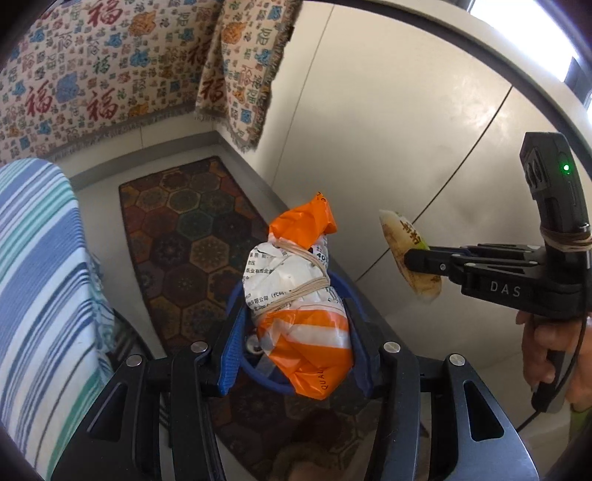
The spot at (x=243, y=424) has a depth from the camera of 17.3 in.
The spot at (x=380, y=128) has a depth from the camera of 15.5 in.
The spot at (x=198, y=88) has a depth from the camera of 25.2 in.
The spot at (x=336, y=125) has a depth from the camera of 18.4 in.
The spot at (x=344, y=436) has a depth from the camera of 18.1 in.
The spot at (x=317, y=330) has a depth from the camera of 3.5 in.
